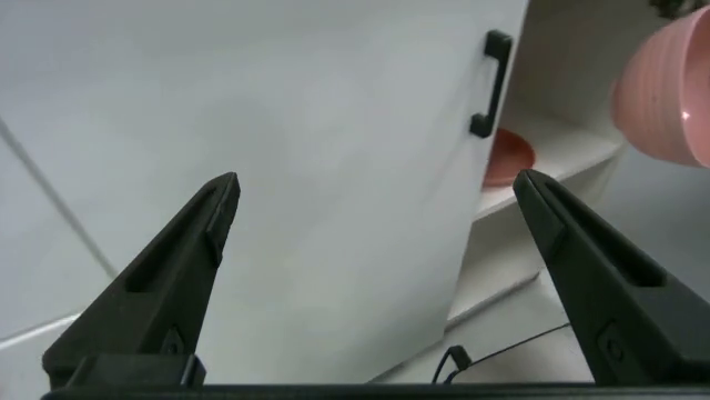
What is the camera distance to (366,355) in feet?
1.819

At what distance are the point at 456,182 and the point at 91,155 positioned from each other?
1.106 feet

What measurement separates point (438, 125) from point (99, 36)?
0.864 feet

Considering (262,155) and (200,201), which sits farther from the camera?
(262,155)

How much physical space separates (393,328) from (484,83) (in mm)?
368

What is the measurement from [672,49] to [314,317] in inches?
17.43

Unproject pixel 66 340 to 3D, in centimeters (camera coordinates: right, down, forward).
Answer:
(-5.4, 2.5, 6.7)

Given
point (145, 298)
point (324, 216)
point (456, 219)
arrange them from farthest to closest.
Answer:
point (456, 219)
point (324, 216)
point (145, 298)

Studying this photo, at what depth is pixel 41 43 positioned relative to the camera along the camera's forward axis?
16.8 cm

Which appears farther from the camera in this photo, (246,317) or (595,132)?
(595,132)

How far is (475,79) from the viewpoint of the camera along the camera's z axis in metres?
0.331

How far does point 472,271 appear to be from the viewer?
0.772m

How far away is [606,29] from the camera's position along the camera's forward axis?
59.4 cm

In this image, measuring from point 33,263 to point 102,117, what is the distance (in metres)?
0.110

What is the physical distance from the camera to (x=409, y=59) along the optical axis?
0.281 meters

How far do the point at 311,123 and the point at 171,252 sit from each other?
0.628ft

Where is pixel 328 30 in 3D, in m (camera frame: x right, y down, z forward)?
(-0.018, -0.113, 0.234)

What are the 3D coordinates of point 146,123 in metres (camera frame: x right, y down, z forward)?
(-0.123, -0.048, 0.211)

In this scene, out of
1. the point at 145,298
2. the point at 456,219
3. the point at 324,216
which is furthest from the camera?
the point at 456,219

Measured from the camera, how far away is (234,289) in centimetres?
32.7

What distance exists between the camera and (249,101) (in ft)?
0.769

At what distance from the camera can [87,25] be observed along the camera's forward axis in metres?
0.172

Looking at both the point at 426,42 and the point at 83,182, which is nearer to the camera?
the point at 83,182
